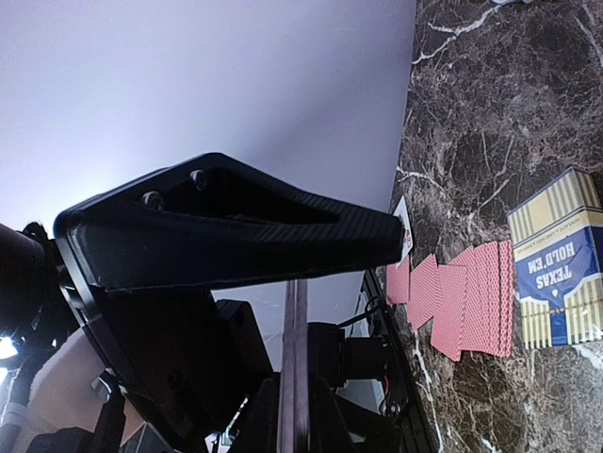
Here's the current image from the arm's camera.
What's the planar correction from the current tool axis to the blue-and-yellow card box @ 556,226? 14.5 centimeters right, then 2.8 centimeters up
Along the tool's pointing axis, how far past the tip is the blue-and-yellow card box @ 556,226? about 6.3 centimeters
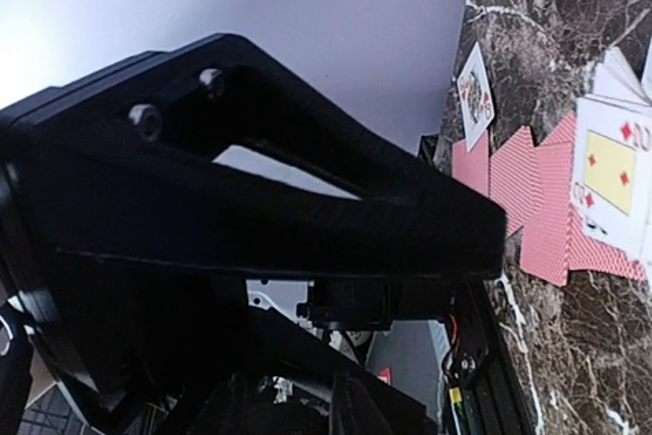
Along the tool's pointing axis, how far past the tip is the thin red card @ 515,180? about 22.8 centimeters
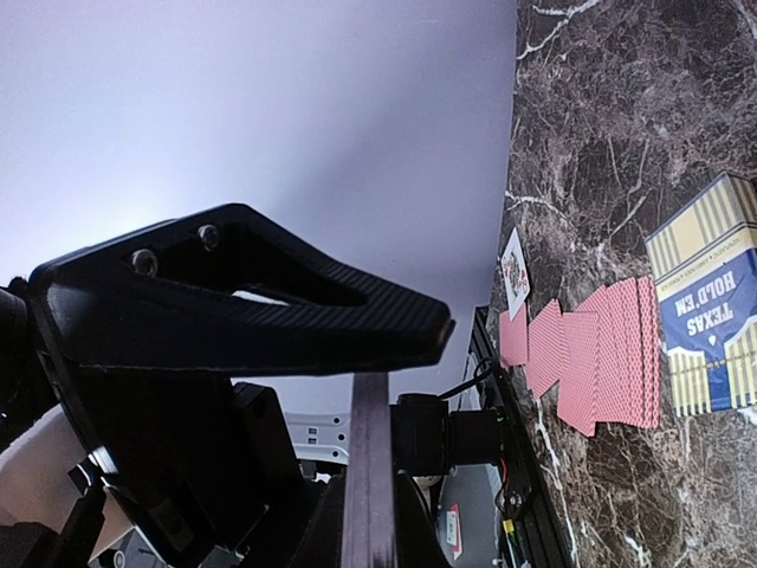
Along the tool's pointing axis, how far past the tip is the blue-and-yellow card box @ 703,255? about 6.2 centimeters
